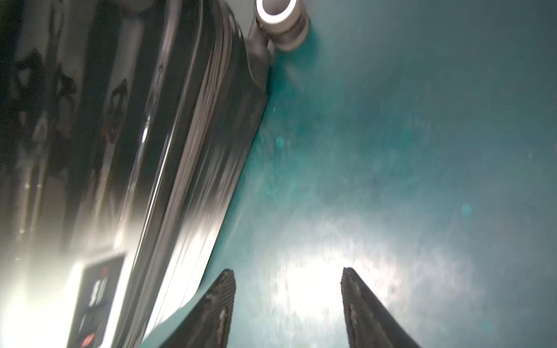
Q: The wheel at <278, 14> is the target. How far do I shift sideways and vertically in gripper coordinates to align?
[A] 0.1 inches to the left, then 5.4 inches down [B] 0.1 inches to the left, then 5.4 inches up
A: B
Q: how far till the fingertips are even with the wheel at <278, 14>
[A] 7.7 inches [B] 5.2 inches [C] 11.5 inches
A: A
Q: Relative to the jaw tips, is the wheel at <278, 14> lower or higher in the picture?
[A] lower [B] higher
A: B
